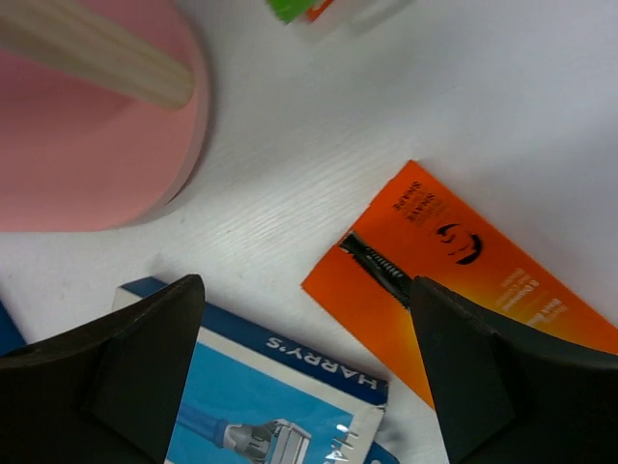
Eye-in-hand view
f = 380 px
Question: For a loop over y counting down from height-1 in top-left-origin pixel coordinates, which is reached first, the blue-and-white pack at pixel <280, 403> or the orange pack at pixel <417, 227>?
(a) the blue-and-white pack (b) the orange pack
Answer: (a) the blue-and-white pack

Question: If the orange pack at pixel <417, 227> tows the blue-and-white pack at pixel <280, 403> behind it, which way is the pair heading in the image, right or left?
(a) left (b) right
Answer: (b) right

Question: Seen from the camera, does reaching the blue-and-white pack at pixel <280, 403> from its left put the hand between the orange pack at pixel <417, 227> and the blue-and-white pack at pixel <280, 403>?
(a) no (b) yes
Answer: (a) no

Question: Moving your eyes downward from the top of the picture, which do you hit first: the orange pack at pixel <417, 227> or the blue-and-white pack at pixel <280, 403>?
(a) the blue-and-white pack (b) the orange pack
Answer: (b) the orange pack

